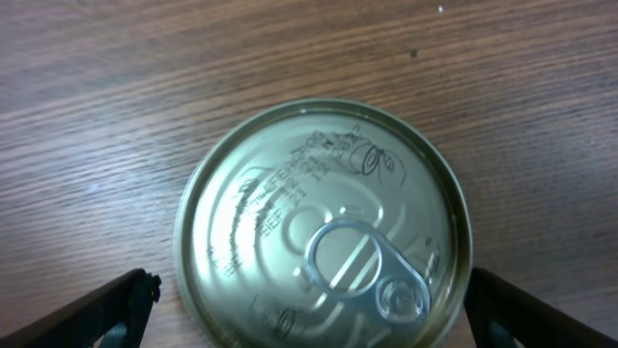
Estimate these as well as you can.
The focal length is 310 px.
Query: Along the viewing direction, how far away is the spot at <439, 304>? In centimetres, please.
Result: I'd estimate 8.5 cm.
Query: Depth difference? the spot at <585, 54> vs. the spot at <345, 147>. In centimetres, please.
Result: 3.6 cm.
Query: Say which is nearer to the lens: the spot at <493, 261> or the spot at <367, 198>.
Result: the spot at <367, 198>
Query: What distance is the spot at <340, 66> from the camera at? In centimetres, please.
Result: Depth: 12.0 cm.
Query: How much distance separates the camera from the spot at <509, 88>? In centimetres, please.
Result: About 12.0 cm.
